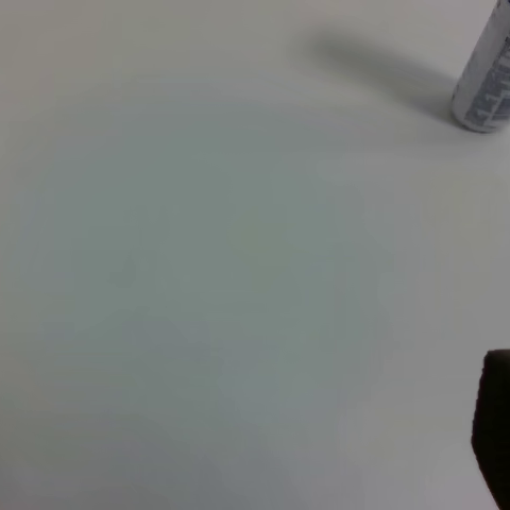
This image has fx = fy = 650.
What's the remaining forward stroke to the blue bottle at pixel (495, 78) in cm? 35.5cm.
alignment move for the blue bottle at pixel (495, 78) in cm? Right 20.6cm / up 0.6cm.
